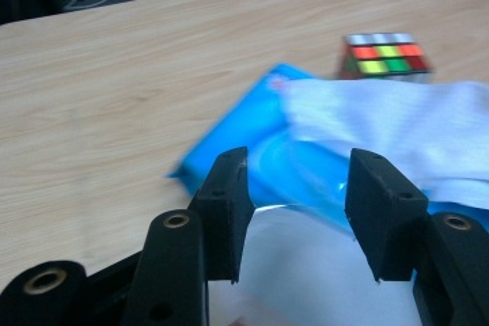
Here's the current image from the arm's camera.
Test: the cube near <382, 56> width greater than 12 cm?
A. No B. Yes
Answer:
A
What's the length of the vector from the blue wet-wipe pack near <298, 171> to the cube near <382, 56>?
A. 2.4 cm B. 5.4 cm C. 11.7 cm
Answer:
C
